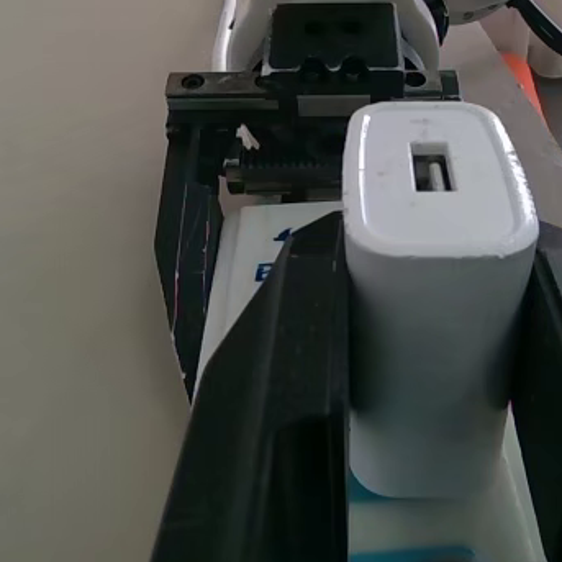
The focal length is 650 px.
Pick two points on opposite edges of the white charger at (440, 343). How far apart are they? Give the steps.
Actual size ≈ 5.7 cm
Edge pixels: (440, 102), (440, 497)
Apparent size = 497 - 102 = 395 px
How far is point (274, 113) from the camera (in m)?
0.17
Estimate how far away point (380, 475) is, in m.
0.09
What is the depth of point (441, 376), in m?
0.08
